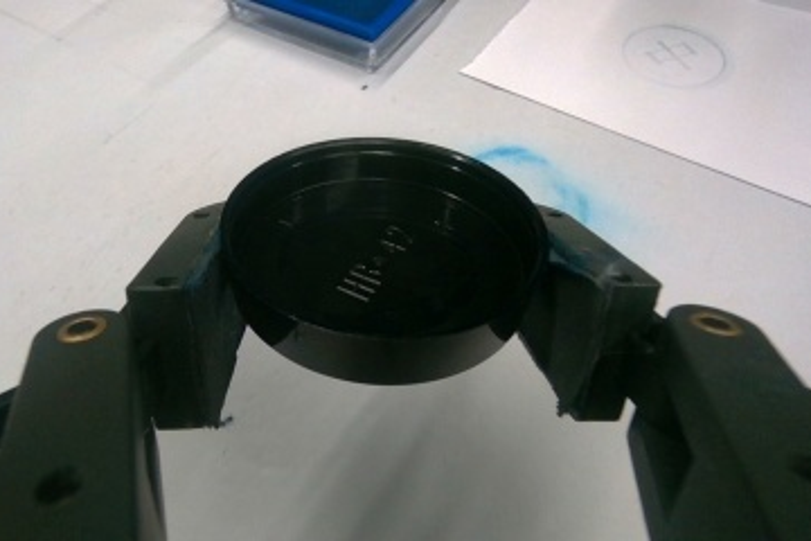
What gripper opening do I need for the round black cap? (in metres)
0.054 meters
For this image, determine the depth of the round black cap. (in metres)
0.092 meters
